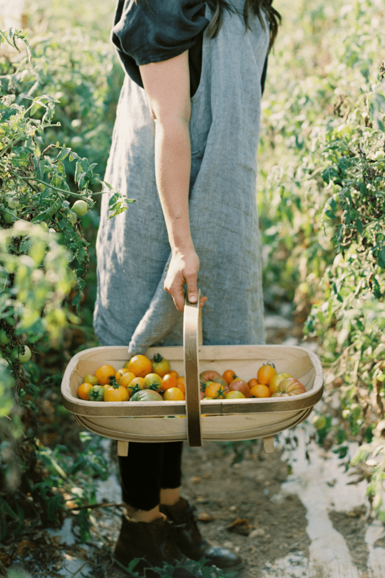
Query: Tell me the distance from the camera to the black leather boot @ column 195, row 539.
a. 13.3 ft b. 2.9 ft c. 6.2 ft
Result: c. 6.2 ft
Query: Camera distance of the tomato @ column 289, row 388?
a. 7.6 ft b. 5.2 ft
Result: b. 5.2 ft
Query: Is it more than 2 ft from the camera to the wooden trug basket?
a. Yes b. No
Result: a. Yes
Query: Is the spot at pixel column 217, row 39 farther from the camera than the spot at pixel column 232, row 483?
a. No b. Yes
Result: a. No
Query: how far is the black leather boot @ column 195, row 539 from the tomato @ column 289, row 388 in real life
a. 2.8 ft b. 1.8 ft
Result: b. 1.8 ft
